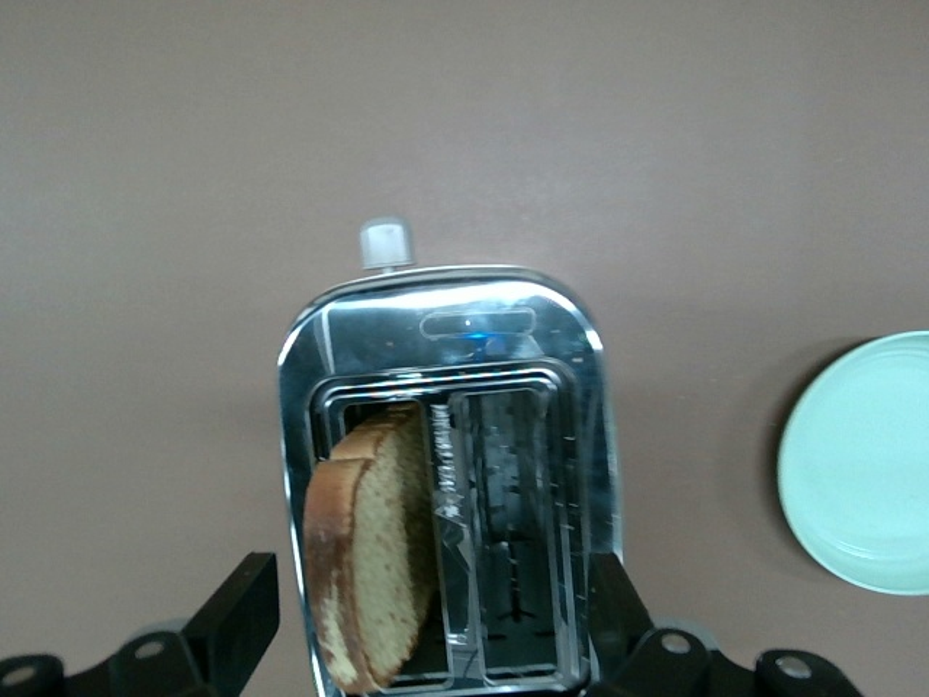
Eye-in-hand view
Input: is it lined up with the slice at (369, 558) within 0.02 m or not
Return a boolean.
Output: False
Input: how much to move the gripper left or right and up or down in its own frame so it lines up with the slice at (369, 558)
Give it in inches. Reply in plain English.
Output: The sideways and vertical offset from the gripper's axis to the slice at (369, 558) is 1.2 in to the left and 0.9 in down.
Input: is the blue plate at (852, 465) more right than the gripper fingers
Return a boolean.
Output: True
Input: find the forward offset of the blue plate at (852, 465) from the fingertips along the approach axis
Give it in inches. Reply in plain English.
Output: To be level with the blue plate at (852, 465), the gripper must still advance 10.2 in.
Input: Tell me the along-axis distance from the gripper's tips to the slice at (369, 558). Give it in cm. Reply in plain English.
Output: The approach-axis offset between the TCP and the slice at (369, 558) is 5.7 cm.
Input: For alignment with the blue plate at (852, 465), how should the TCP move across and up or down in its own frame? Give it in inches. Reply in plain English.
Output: The sideways and vertical offset from the gripper's axis to the blue plate at (852, 465) is 11.9 in to the right and 1.8 in down.
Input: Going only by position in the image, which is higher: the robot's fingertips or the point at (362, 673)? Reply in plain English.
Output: In the image, the robot's fingertips appear higher than the point at (362, 673).
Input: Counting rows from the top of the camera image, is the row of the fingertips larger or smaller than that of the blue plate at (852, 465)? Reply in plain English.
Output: The row number is larger for the fingertips.
